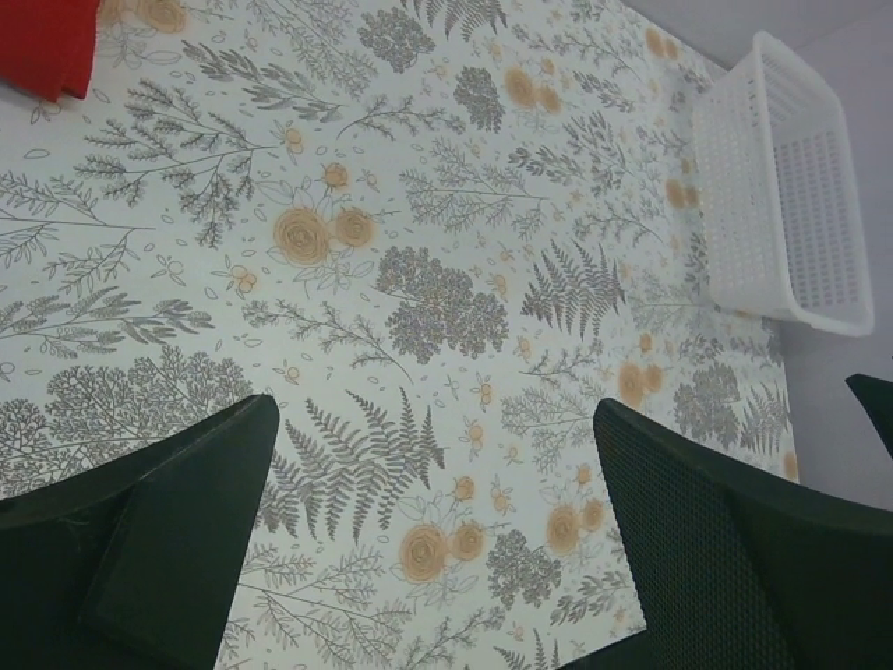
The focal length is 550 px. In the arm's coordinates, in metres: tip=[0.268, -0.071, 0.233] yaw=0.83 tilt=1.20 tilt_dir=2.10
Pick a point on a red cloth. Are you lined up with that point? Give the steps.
Red cloth: pixel (48, 35)
Going straight down, the gripper lands at: (211, 433)
Error right in the image: about -0.107 m
Error up in the image: about 0.200 m
Image right, in the arm's axes = (cos(yaw), sin(yaw)) = (cos(0.83), sin(0.83)) = (0.675, 0.738)
Image up, in the arm's axes = (-sin(yaw), cos(yaw)) = (-0.738, 0.675)
Move = error right * image right + error up * image up = -0.107 * (0.675, 0.738) + 0.200 * (-0.738, 0.675) = (-0.220, 0.056) m
Goal = tip + move = (0.268, -0.071) + (-0.220, 0.056) = (0.048, -0.015) m
Length of the move = sqrt((-0.220)^2 + 0.056^2) = 0.227 m
Lined up (within 0.02 m)? 0.227 >= 0.02, so no
